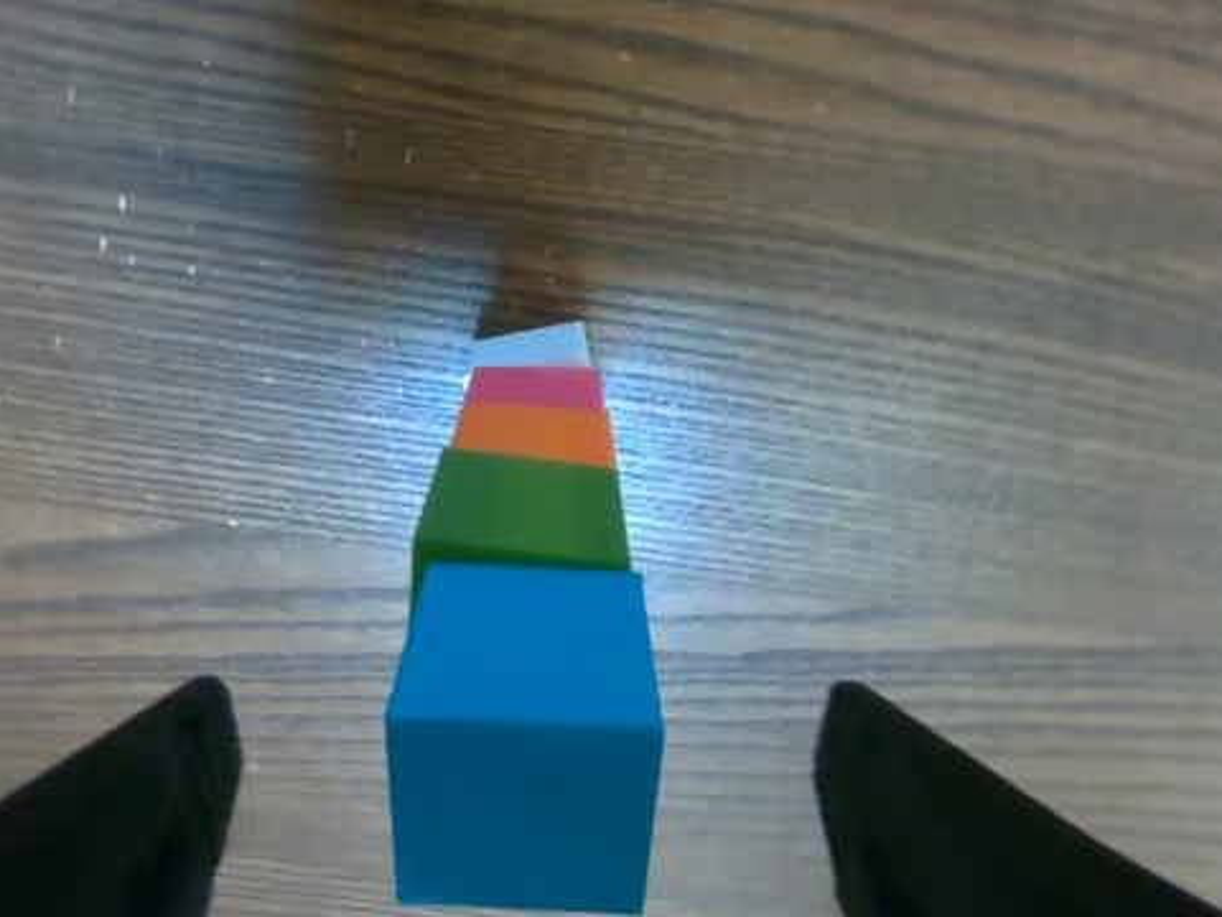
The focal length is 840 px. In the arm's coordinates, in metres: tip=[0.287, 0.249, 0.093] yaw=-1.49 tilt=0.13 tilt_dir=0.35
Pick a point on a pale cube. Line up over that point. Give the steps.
Pale cube: pixel (538, 345)
Spot straight below the gripper: (522, 723)
Error right in the picture: about -0.002 m
Error up in the picture: about 0.021 m
Picture right, in the arm's axes = (cos(yaw), sin(yaw)) = (cos(-1.49), sin(-1.49)) = (0.081, -0.997)
Picture up, in the arm's axes = (-sin(yaw), cos(yaw)) = (0.997, 0.081)
Move = error right * picture right + error up * picture up = -0.002 * (0.081, -0.997) + 0.021 * (0.997, 0.081) = (0.021, 0.004) m
Target = tip + move = (0.287, 0.249) + (0.021, 0.004) = (0.308, 0.253) m
Distance to move = sqrt(0.021^2 + 0.004^2) = 0.021 m
Lined up to begin with (within 0.02 m)? 0.021 >= 0.02, so no
